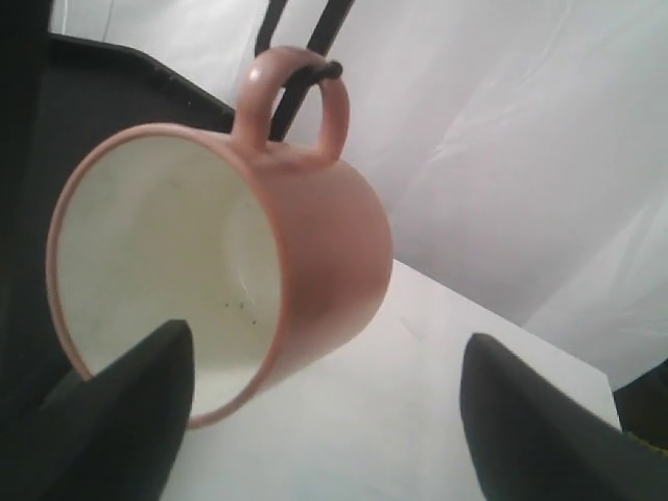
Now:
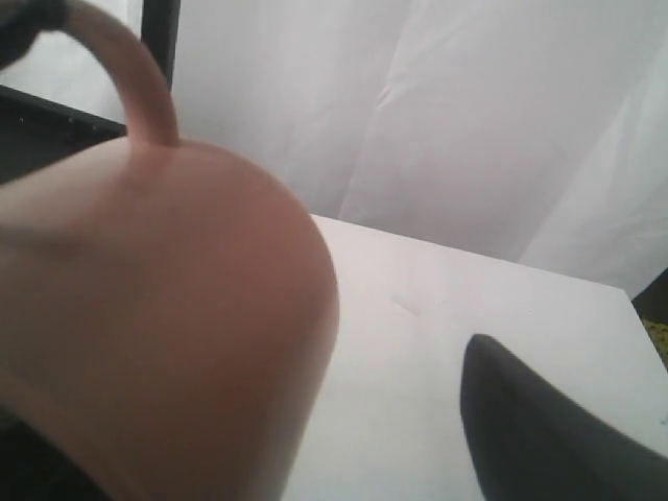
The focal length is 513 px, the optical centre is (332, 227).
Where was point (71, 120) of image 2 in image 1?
[224, 112]
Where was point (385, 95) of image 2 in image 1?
[438, 152]
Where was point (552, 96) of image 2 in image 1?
[580, 189]
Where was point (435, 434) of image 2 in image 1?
[412, 436]
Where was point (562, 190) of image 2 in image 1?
[571, 273]
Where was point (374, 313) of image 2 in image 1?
[384, 328]
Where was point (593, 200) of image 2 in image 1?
[597, 289]
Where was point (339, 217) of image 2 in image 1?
hidden
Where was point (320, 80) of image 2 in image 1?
[387, 127]
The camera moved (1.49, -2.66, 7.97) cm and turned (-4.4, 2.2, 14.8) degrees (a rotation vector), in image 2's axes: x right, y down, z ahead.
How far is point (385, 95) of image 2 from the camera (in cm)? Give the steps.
In image 1: (438, 152)
Lens distortion: small
With the camera's turn undone = (438, 152) rotated by (4.4, -2.2, -14.8) degrees = (391, 90)
Shift in x = 391 − 385 = 6 px, too small to triangulate
Estimated depth ≈ 52.6 cm
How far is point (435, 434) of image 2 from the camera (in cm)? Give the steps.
In image 1: (412, 436)
Lens distortion: small
With the camera's turn undone = (412, 436) rotated by (4.4, -2.2, -14.8) degrees = (434, 367)
Shift in y = 367 − 434 = -67 px
Pixels from centre = 367 − 227 = 140 px
Depth = (focal length × move down − pixels from centre × move ahead) ÷ shift = (513 × (-2.66) − 140 × 7.97) ÷ (-67) = (-1364.58 − 1115.8) ÷ (-67) = -2480.38 ÷ (-67) = 37.0 cm
